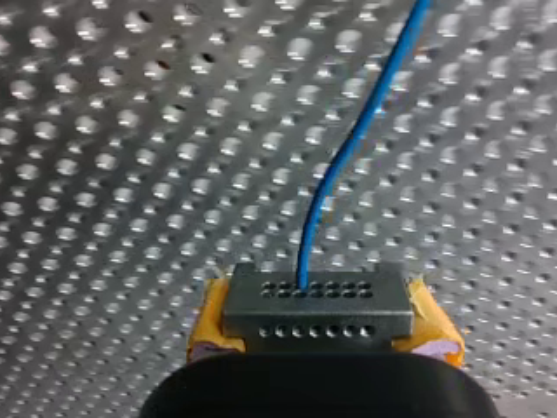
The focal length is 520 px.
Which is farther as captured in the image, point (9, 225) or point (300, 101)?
point (9, 225)

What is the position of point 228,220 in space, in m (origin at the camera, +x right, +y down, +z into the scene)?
(-0.025, 0.006, 0.270)

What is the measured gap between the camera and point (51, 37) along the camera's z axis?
21.6cm

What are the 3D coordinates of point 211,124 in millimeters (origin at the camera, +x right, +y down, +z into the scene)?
(-30, -37, 236)

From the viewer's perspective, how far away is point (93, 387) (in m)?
0.375

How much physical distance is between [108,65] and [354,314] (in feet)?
0.535

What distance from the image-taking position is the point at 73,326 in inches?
13.05

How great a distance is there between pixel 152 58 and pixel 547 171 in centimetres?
18.3

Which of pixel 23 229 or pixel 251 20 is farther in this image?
pixel 23 229

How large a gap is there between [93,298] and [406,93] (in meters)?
0.215

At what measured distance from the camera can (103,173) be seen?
0.256 meters

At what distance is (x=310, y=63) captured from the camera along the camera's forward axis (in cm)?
21.5

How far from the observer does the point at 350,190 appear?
0.832 feet

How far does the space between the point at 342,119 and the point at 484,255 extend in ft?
0.373

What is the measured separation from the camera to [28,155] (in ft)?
0.827

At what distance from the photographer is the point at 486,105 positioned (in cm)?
22.1

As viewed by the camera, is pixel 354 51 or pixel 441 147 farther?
pixel 441 147

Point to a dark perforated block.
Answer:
[319,326]
